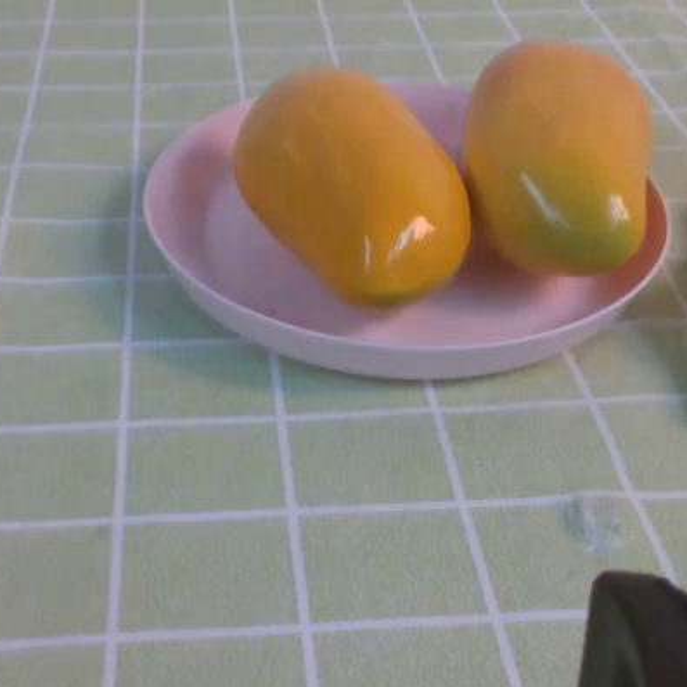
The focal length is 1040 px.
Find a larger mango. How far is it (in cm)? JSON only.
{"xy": [341, 173], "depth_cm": 33.1}
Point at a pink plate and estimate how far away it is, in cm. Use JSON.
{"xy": [504, 319], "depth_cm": 35.4}
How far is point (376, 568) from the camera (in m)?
0.275
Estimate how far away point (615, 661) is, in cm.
9.4
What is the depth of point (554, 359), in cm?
34.1
